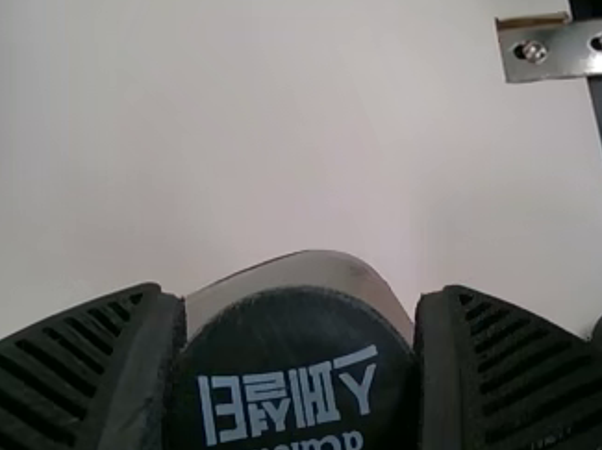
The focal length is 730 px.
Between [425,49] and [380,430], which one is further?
[425,49]

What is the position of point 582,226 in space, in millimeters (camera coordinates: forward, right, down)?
(314, 125, 1)

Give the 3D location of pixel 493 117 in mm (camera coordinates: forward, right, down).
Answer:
(338, 91, -51)

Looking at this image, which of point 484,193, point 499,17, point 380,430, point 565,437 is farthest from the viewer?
point 499,17

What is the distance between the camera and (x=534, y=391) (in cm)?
9.4

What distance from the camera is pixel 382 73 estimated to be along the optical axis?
1.156 ft

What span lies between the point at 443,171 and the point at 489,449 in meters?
0.256

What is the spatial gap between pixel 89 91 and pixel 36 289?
10.2 centimetres

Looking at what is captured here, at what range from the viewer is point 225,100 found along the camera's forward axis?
1.163 feet

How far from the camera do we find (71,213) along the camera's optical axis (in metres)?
0.340

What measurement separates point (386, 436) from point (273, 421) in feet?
0.057

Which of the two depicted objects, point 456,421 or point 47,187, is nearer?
point 456,421

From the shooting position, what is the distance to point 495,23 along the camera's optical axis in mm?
357

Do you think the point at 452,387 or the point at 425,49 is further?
the point at 425,49

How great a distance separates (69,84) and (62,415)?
0.989 ft

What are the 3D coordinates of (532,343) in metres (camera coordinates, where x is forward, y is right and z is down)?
(0.104, 0.034, 0.017)

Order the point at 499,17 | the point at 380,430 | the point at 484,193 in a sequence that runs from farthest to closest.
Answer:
the point at 499,17 > the point at 484,193 > the point at 380,430

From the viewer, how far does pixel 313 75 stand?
1.165 feet

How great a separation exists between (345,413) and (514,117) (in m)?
0.260

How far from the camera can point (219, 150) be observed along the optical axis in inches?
13.56

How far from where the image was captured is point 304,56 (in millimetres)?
360

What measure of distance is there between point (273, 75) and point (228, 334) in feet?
0.862

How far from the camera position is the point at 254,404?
108mm
